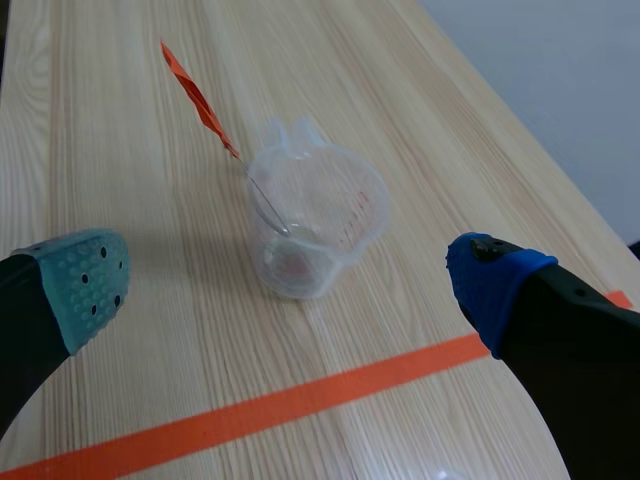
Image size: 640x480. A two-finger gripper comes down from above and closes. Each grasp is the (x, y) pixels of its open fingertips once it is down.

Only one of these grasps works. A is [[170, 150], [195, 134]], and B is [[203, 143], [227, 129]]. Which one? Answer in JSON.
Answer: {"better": "B", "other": "misses"}

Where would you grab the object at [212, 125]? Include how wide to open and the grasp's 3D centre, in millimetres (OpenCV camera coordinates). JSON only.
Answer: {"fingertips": [[197, 151], [240, 129]], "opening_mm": 53, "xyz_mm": [-99, -91, 363]}

